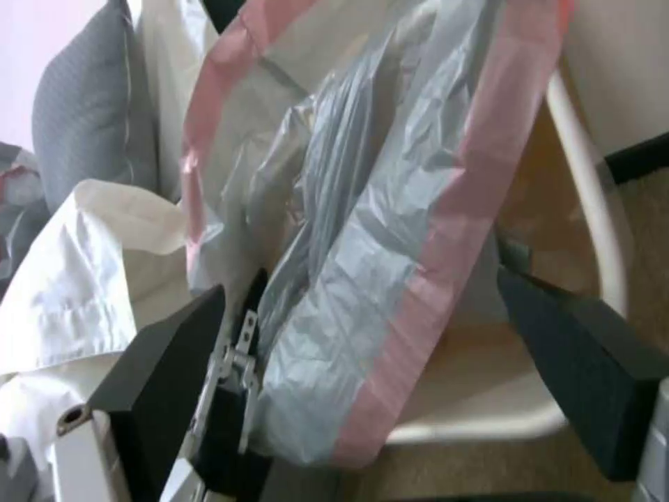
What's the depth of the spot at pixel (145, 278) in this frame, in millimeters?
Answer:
397 millimeters, roughly.
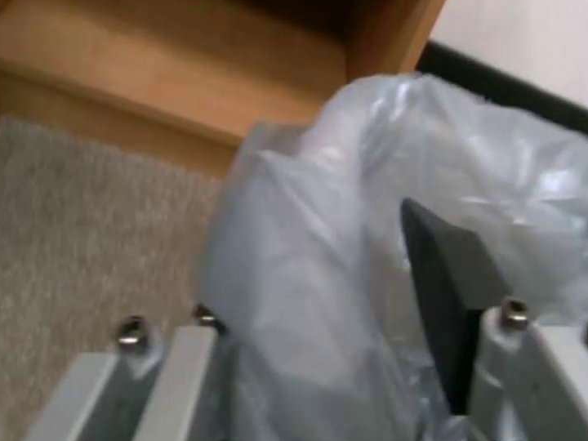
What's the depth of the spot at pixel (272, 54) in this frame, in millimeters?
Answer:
512 millimeters, roughly.
